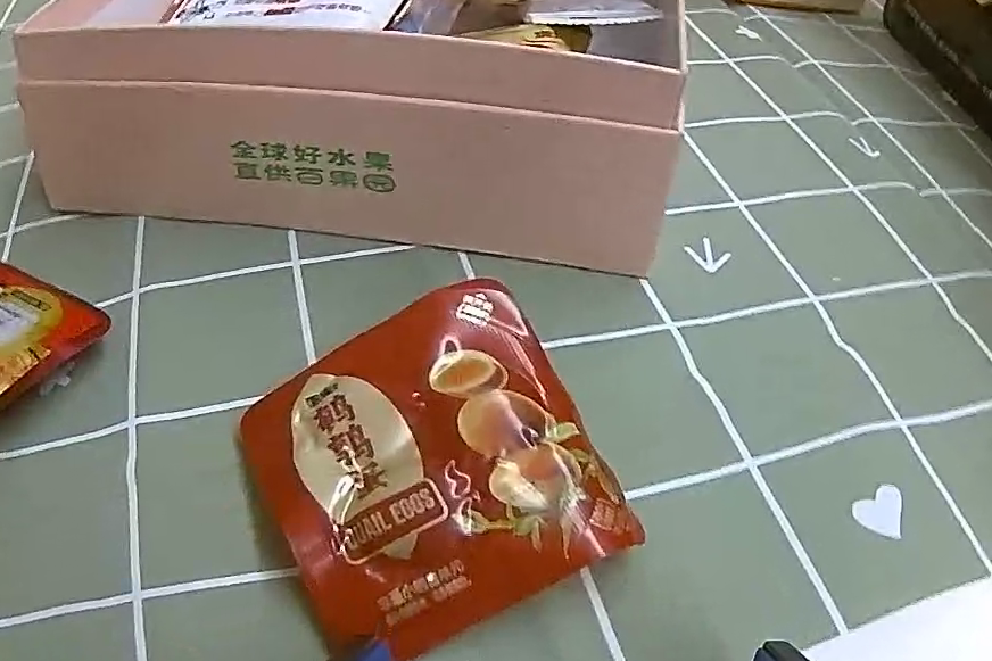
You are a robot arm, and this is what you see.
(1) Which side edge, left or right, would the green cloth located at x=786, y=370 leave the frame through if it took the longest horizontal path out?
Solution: left
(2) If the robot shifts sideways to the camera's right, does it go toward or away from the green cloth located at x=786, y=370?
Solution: toward
